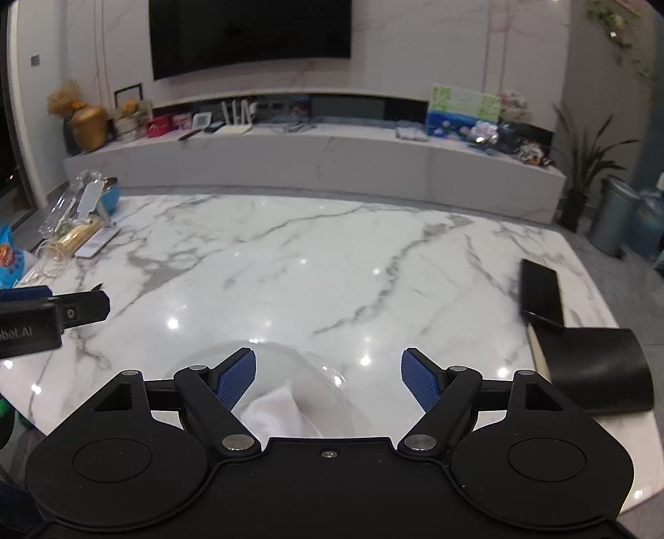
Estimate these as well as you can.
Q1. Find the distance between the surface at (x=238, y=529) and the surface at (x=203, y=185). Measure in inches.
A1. around 71.7 in

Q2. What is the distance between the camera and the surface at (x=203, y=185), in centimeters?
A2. around 161.2 cm

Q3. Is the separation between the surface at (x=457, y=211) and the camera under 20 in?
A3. no

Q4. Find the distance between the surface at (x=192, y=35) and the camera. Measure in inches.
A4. around 46.4 in

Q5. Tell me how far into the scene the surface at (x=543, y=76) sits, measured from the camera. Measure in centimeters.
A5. around 109.4 cm

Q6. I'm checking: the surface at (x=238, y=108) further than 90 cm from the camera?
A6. yes

